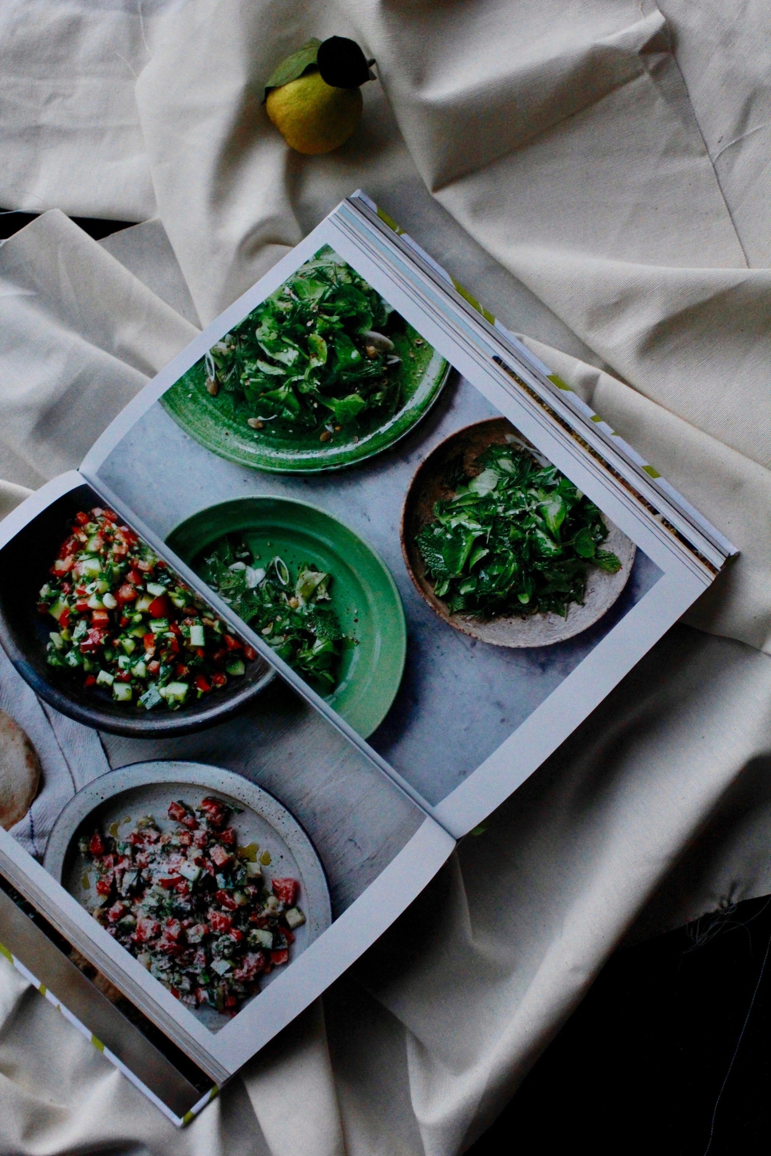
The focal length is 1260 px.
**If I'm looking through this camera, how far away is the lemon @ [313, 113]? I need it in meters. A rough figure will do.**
0.65 m

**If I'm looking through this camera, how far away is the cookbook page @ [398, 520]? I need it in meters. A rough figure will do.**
0.64 m

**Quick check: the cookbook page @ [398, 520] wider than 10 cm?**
yes

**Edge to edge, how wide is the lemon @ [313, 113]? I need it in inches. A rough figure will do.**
2 in

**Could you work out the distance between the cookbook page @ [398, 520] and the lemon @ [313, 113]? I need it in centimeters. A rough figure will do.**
22 cm

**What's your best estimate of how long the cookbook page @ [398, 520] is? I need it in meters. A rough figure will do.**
0.27 m

